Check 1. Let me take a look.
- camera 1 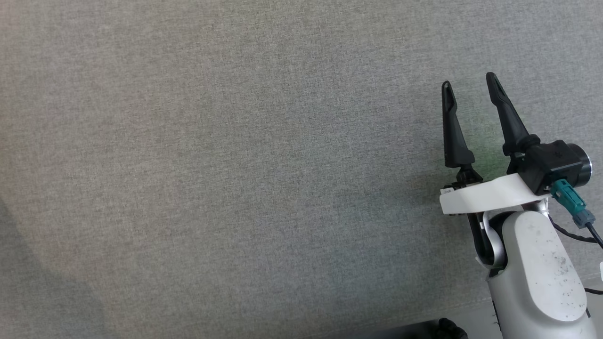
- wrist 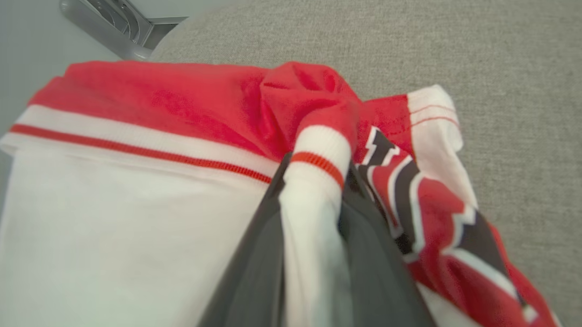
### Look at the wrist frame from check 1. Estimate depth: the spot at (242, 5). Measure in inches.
Relative to the camera, the spot at (242, 5) sits at a depth of 6.8 in.

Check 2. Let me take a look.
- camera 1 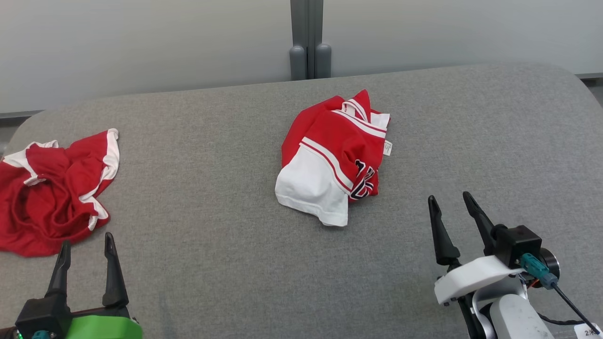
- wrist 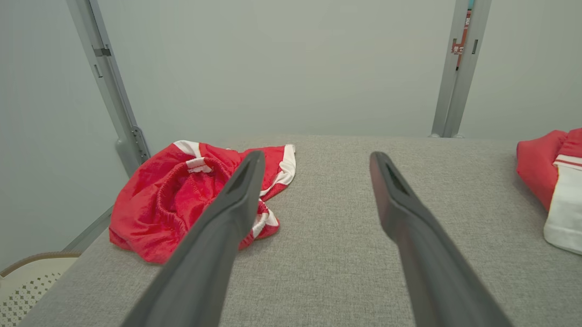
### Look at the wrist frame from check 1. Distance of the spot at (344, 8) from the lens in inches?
Along the camera's viewing axis, the spot at (344, 8) is 5.6 in out.

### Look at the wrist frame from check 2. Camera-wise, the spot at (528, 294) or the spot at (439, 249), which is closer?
Weighing the spot at (528, 294) against the spot at (439, 249) for camera distance, the nearer is the spot at (439, 249).

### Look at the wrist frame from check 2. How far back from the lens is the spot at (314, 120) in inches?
The camera is separated from the spot at (314, 120) by 30.5 in.

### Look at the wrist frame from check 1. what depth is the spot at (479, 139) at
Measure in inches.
The depth of the spot at (479, 139) is 3.9 in.

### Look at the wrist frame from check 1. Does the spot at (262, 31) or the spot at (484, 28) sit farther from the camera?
Of the spot at (262, 31) and the spot at (484, 28), the one with the larger depth is the spot at (262, 31).

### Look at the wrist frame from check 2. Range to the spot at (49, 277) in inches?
The spot at (49, 277) has a depth from the camera of 22.6 in.

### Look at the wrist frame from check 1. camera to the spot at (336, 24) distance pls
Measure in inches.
Relative to the camera, the spot at (336, 24) sits at a depth of 5.5 in.

